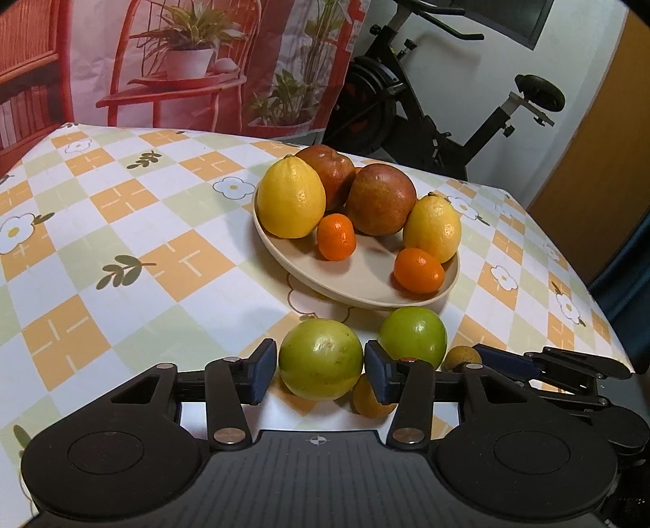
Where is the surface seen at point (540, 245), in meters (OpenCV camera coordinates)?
(0.396, -0.054, 0.434)

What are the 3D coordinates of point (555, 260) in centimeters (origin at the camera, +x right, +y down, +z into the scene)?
(41.6, -2.6, 41.2)

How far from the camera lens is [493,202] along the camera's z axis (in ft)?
1.605

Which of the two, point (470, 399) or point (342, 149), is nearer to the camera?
point (470, 399)

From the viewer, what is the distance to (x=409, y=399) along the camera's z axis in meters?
0.078

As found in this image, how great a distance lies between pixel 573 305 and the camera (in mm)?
334

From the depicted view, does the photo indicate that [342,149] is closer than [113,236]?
No

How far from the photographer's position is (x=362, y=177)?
0.252m

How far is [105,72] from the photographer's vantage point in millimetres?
435

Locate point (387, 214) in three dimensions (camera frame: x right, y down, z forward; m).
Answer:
(0.059, -0.052, 0.252)

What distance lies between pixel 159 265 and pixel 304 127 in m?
1.131

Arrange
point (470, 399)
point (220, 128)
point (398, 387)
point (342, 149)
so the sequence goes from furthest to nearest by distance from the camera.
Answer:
1. point (342, 149)
2. point (220, 128)
3. point (398, 387)
4. point (470, 399)

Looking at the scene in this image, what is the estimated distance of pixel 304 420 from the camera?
16.4 centimetres

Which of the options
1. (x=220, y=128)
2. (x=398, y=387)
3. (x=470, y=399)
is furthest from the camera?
(x=220, y=128)

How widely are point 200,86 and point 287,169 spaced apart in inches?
27.68

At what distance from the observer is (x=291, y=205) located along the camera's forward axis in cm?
22.1

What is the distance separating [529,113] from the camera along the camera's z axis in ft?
3.238

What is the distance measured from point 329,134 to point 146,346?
1.414 m

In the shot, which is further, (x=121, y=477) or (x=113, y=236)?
(x=113, y=236)

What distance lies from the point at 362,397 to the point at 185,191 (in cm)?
24.6

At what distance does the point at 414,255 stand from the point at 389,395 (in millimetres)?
154

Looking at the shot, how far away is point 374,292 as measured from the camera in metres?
0.243

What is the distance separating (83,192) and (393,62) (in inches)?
49.57
